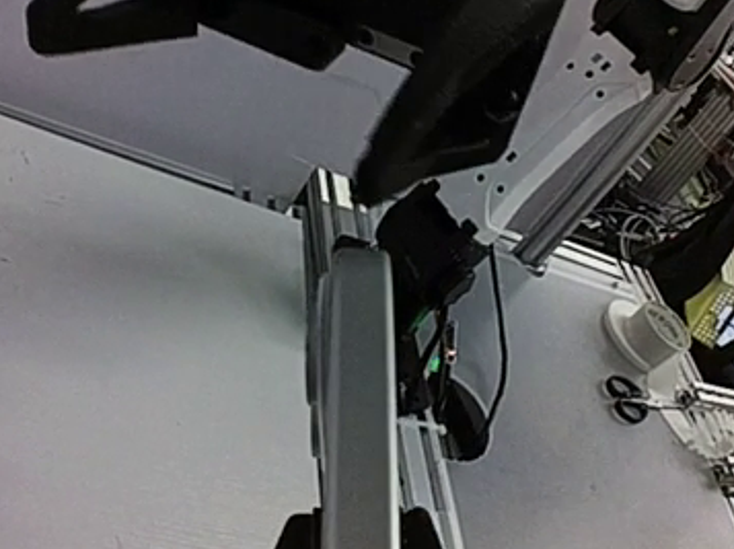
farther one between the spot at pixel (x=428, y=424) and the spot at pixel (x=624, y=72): The spot at pixel (x=428, y=424).
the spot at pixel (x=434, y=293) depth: 55.5 cm.
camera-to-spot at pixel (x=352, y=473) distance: 7.5 cm.
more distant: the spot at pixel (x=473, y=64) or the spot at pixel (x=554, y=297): The spot at pixel (x=554, y=297).
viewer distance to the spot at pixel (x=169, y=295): 57.3 cm.
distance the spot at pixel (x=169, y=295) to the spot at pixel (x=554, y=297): 49.6 cm.
